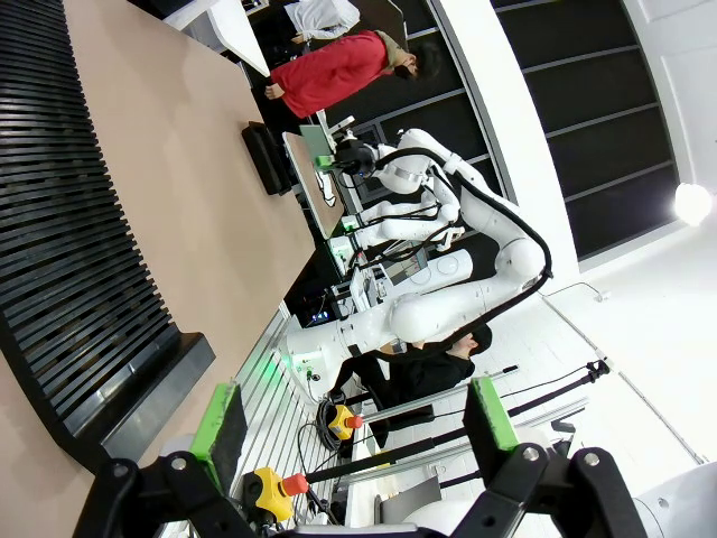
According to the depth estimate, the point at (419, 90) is 466.8 centimeters from the camera.
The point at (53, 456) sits 19.2 centimeters from the camera.
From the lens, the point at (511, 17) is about 411.1 centimeters away.
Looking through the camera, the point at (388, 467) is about 108.4 centimeters away.
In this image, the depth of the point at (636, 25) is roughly 386.6 centimeters.
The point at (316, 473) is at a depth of 76.2 centimeters.
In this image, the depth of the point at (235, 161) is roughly 75.9 centimeters.
